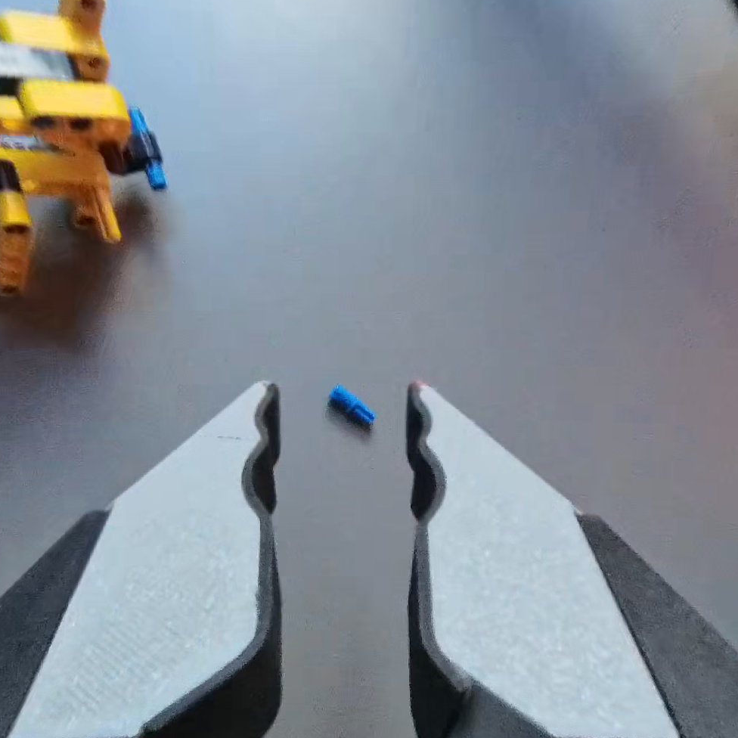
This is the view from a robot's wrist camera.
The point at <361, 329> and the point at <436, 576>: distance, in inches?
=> 5.0 inches
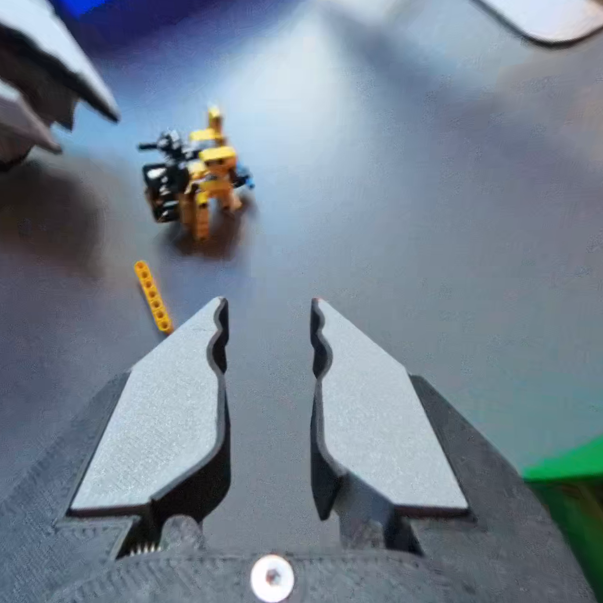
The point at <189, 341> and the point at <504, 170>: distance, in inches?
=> 10.6 inches
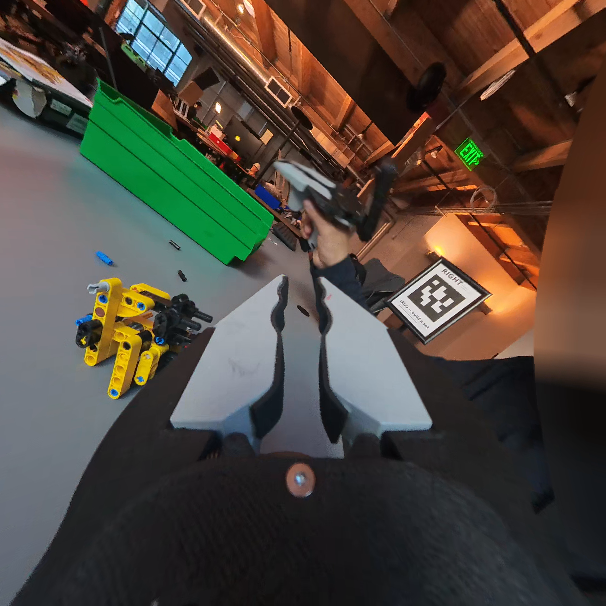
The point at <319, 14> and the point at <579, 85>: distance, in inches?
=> 111.7 inches
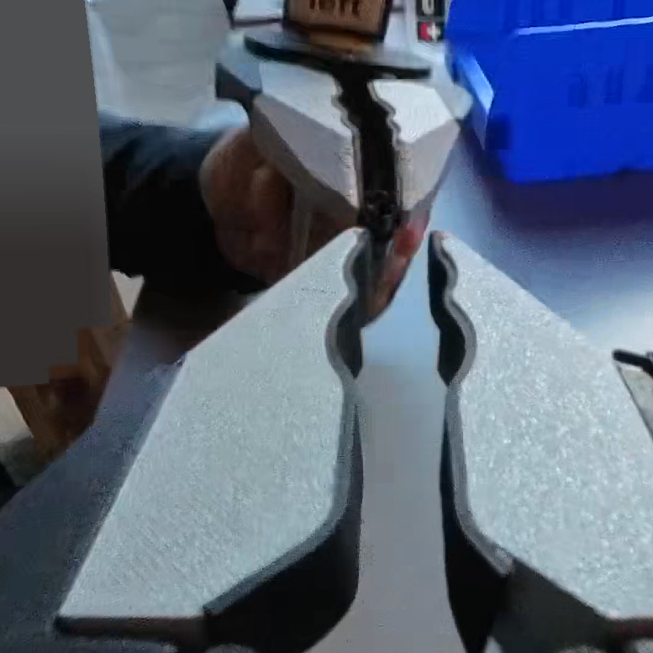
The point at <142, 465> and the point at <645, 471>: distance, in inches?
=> 2.3 inches
